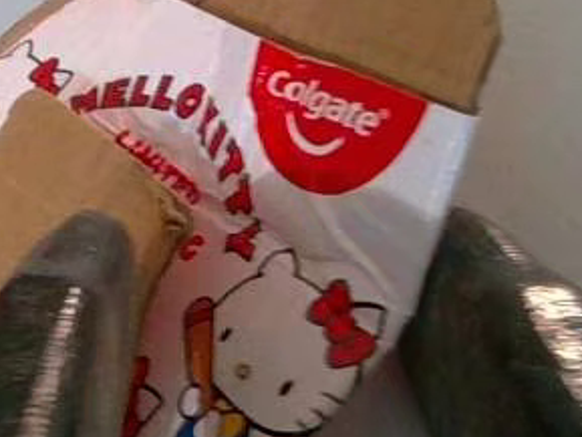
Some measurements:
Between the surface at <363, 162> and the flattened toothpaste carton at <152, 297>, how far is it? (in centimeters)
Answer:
3.3 cm
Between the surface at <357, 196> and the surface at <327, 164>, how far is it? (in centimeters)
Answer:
0.7 cm
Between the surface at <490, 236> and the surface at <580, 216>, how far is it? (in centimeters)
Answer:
1.7 cm
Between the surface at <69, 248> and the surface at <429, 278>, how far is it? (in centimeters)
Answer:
4.1 cm
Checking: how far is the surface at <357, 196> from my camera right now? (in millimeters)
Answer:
99 mm
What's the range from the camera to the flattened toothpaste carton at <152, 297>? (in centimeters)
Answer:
10.8 cm
